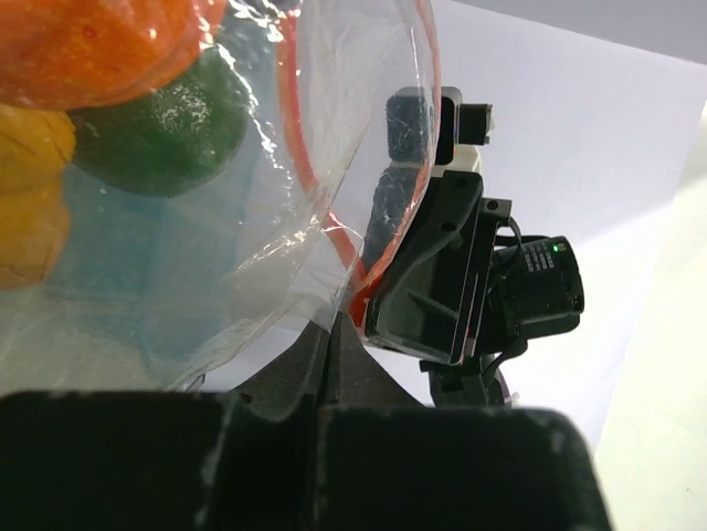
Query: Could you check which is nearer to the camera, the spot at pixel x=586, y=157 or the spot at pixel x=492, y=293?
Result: The spot at pixel x=492, y=293.
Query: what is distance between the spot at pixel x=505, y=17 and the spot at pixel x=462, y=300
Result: 773 mm.
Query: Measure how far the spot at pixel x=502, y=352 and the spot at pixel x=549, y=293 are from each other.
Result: 57 mm.
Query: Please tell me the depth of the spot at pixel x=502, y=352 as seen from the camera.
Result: 321 mm.
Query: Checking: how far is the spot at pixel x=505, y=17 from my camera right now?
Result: 788 mm.
